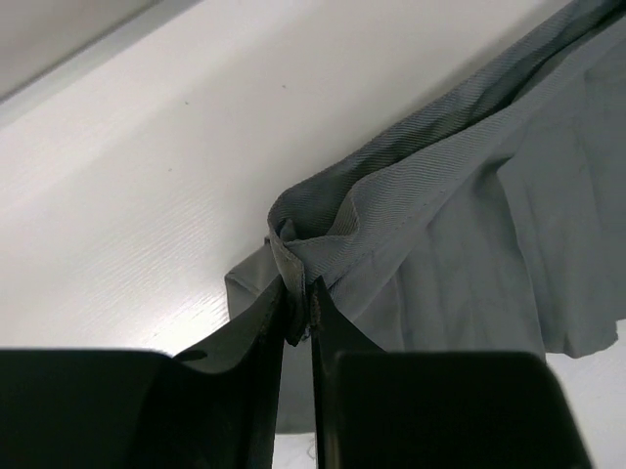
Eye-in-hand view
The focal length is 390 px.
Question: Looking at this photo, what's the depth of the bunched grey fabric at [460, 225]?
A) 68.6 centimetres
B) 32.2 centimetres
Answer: B)

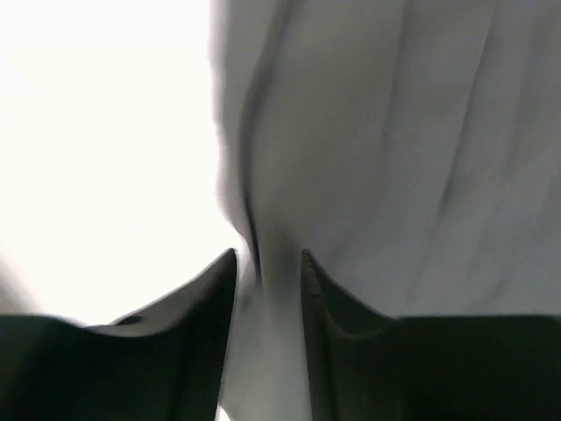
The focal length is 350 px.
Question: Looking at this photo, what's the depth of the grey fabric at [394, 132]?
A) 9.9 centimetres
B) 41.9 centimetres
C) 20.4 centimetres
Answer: C)

